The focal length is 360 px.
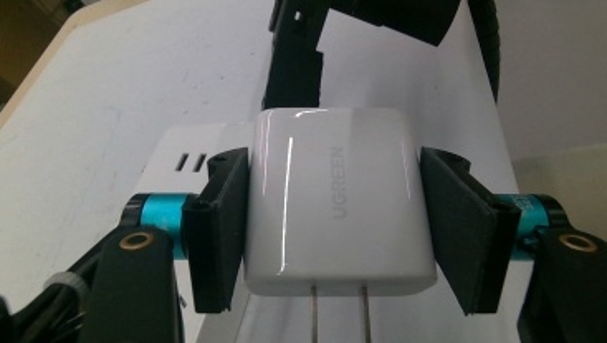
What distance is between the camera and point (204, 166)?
0.690 ft

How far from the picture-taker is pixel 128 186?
27.5 cm

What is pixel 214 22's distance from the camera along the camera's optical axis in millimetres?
367

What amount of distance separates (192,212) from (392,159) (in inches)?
1.90

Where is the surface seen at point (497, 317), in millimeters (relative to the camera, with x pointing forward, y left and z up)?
(144, -78, -59)

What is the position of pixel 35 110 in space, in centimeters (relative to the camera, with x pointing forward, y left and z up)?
(41.4, 31.2, 7.1)

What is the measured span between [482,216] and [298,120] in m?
0.049

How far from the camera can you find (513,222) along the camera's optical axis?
0.204 ft

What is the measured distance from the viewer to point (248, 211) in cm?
8.4

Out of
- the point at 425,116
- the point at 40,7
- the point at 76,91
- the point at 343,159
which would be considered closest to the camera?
the point at 343,159

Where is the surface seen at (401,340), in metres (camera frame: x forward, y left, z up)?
(0.152, -0.042, -0.072)

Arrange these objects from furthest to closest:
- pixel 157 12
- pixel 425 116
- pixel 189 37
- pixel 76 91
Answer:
1. pixel 157 12
2. pixel 76 91
3. pixel 189 37
4. pixel 425 116

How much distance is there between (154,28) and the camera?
0.413 m

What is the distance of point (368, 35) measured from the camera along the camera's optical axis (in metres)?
0.268

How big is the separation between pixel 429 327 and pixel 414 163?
96mm

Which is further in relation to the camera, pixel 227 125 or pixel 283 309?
pixel 227 125

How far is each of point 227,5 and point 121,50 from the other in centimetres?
14.1

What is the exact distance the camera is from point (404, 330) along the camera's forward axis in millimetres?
154

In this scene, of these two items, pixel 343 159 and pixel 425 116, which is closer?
pixel 343 159

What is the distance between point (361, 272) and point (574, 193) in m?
0.282

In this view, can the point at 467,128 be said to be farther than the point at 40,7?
No

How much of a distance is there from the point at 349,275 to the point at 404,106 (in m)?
0.165

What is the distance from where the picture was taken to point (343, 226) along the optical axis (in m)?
0.079
